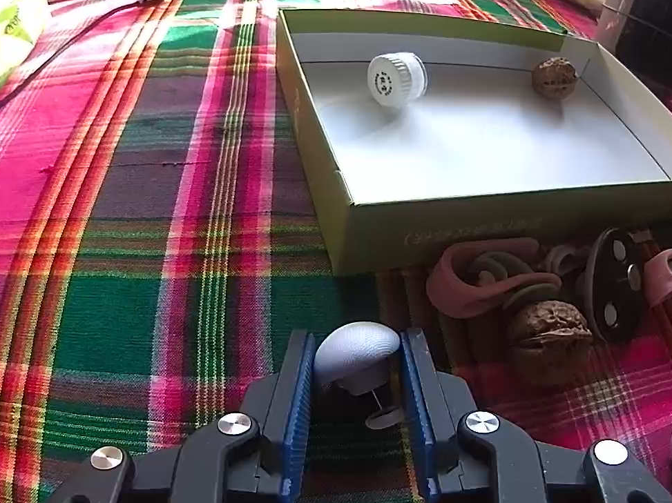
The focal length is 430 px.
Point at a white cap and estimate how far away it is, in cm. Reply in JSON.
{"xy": [398, 79], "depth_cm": 19.5}
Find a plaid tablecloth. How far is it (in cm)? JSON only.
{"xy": [79, 248], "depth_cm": 13.7}
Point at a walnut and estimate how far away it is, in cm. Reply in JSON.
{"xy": [555, 77], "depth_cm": 23.5}
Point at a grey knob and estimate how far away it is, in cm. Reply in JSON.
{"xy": [356, 352], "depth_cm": 10.7}
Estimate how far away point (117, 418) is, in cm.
10.4
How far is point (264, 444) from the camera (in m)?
0.074
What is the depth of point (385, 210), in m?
0.121
